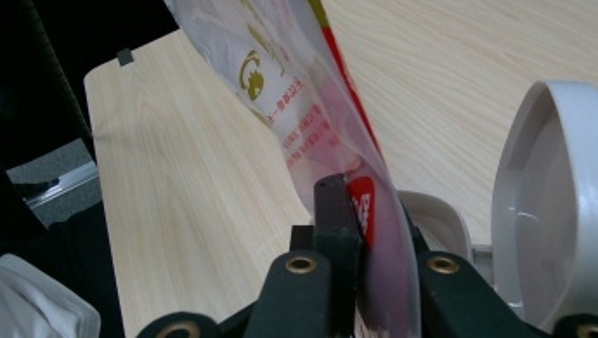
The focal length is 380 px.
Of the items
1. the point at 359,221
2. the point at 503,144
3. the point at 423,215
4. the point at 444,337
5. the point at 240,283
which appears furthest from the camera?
the point at 503,144

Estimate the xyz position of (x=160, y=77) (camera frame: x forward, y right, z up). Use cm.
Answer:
(51.6, -18.4, 12.2)

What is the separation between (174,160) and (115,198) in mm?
68

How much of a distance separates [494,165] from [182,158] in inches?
11.65

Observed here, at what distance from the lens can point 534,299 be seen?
0.400 ft

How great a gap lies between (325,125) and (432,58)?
348 mm

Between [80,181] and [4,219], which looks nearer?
[4,219]

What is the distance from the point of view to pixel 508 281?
0.449 ft

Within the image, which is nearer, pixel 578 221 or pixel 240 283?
pixel 578 221

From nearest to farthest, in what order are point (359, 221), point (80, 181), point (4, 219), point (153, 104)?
point (359, 221)
point (153, 104)
point (4, 219)
point (80, 181)

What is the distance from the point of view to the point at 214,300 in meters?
0.283

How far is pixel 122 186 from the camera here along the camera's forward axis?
392mm

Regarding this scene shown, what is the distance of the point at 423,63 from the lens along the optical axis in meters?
0.402

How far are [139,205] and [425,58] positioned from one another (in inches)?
13.06

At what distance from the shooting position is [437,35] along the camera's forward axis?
0.429m

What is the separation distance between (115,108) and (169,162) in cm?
15.2

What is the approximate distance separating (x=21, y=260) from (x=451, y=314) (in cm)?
48.0

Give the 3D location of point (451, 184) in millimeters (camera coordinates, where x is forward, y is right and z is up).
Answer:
(296, 123, -13)

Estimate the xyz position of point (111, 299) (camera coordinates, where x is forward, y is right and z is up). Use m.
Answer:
(0.393, -0.193, -0.135)

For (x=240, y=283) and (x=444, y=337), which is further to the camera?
(x=240, y=283)

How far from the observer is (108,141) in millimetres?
448

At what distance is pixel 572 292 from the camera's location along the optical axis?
8.0 centimetres

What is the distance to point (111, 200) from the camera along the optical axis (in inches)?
15.04
